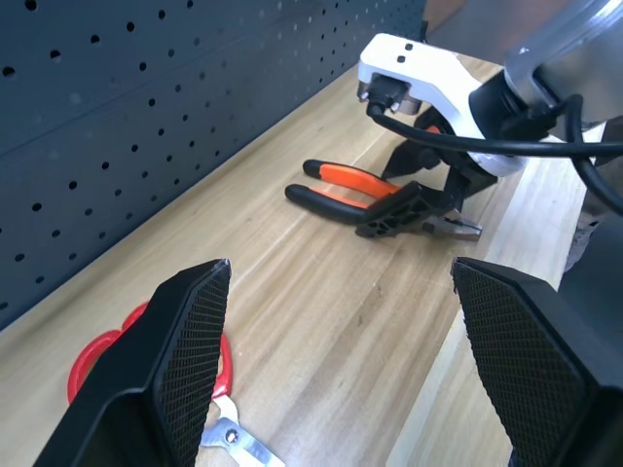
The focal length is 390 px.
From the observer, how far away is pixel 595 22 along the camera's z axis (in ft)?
0.544

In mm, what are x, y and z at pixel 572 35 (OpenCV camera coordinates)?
(119, -91, 173)

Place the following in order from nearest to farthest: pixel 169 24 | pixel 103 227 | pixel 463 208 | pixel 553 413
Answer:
pixel 553 413 < pixel 169 24 < pixel 103 227 < pixel 463 208

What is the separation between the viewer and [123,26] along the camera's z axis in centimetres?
21.9

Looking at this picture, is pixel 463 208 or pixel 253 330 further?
pixel 463 208

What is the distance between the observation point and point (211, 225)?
1.015 ft

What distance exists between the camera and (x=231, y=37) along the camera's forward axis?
295 millimetres

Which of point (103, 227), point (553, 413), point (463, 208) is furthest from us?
point (463, 208)

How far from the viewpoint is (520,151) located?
6.82 inches

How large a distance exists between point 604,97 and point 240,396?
245 mm

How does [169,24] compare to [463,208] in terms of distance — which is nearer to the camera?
[169,24]

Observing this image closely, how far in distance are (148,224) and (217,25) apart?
0.526ft

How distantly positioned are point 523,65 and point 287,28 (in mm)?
227

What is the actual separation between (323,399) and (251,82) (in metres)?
0.268

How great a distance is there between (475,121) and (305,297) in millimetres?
153

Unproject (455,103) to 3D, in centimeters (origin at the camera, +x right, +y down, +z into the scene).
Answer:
(7.9, -7.3, 21.0)

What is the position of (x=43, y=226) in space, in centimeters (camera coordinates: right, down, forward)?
(-17.0, -0.6, 24.2)

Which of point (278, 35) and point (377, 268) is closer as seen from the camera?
point (377, 268)

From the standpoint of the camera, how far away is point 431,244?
0.297 meters

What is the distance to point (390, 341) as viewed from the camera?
247 mm

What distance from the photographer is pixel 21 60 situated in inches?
7.31

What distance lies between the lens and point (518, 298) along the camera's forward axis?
7.5 cm

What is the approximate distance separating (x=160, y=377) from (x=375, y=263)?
237mm
